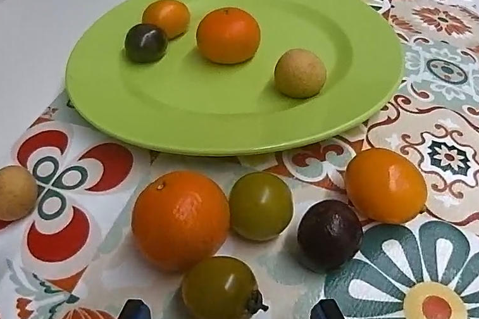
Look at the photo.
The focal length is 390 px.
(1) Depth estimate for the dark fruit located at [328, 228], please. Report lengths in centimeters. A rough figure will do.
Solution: 14
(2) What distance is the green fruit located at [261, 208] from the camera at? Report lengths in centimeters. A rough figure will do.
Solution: 15
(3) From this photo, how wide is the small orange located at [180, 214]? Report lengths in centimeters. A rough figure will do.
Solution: 4
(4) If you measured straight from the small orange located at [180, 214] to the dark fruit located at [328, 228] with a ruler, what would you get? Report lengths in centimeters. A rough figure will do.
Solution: 6
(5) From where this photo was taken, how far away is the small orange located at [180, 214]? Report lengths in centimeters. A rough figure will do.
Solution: 14
